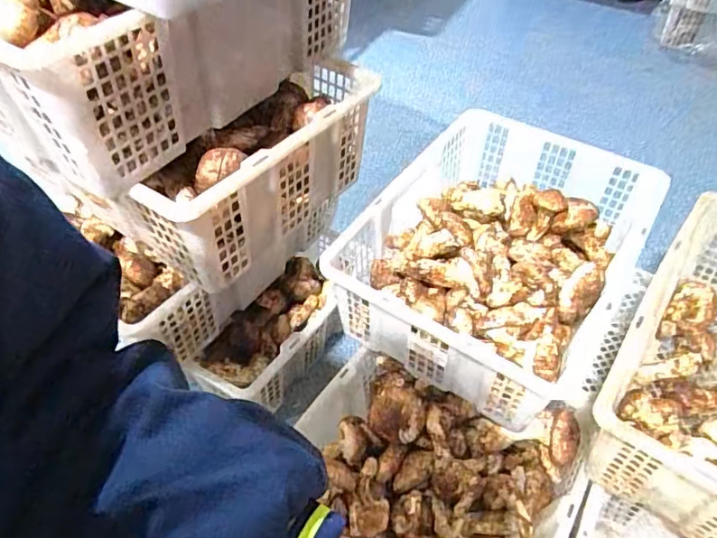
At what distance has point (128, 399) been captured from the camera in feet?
0.990

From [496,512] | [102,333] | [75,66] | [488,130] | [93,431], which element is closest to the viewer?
[93,431]

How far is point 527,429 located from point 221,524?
0.573 meters

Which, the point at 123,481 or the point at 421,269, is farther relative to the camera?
the point at 421,269

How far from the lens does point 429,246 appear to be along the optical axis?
78.4 centimetres

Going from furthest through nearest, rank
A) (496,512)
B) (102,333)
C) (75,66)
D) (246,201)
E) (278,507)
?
1. (496,512)
2. (246,201)
3. (75,66)
4. (102,333)
5. (278,507)

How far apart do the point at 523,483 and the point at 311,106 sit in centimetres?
58.8

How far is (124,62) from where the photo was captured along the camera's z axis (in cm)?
47.0

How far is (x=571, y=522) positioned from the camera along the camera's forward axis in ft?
2.108

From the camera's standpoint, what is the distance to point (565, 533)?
2.094ft

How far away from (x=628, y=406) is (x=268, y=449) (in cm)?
55.6

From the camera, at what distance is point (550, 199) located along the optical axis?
82.2 cm

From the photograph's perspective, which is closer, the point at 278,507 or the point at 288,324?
the point at 278,507

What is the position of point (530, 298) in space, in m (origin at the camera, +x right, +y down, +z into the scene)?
(0.233, 0.040, 0.727)

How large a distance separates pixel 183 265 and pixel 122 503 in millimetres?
414

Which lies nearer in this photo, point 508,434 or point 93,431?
point 93,431

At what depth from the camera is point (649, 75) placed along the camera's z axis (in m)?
1.672

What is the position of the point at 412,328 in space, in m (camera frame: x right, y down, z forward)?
(0.068, 0.075, 0.676)

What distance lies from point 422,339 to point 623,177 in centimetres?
45.7

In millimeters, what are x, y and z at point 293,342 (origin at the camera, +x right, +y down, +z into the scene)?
(-99, 111, 809)

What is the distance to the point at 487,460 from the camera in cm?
75.8

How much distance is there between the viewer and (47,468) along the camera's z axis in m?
0.283

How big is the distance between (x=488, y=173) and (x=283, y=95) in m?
0.439
